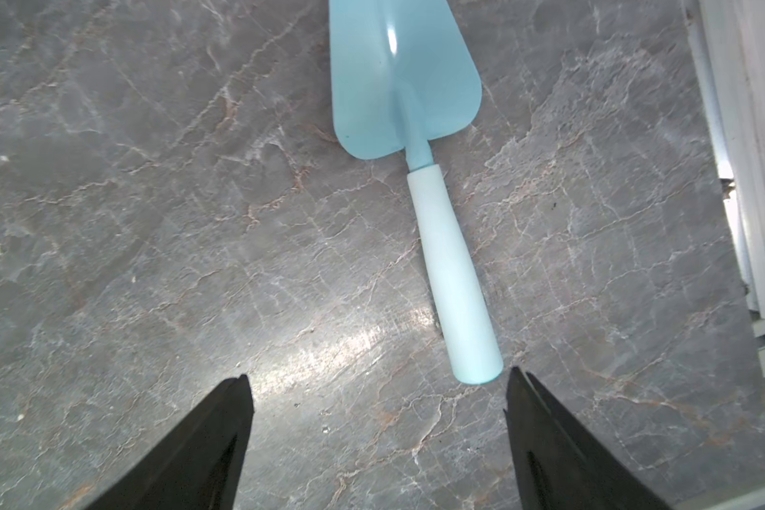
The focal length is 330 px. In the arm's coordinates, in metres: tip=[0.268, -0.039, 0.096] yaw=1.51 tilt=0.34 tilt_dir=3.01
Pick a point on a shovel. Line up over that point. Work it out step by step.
Shovel: at (406, 94)
Going straight down, the gripper lands at: (370, 293)
Offset right in the image ≈ 0.016 m
Offset up in the image ≈ 0.098 m
Image right, in the arm's axes = (cos(yaw), sin(yaw)) = (cos(1.51), sin(1.51)) = (0.061, 0.998)
Image up, in the arm's axes = (-sin(yaw), cos(yaw)) = (-0.998, 0.061)
Move = offset right * image right + offset up * image up = 0.016 * (0.061, 0.998) + 0.098 * (-0.998, 0.061) = (-0.097, 0.022) m
Goal = tip + move = (0.268, -0.039) + (-0.097, 0.022) = (0.171, -0.017) m
Distance to move = sqrt((-0.097)^2 + 0.022^2) = 0.099 m
Lined up already (within 0.02 m)? 0.099 >= 0.02, so no
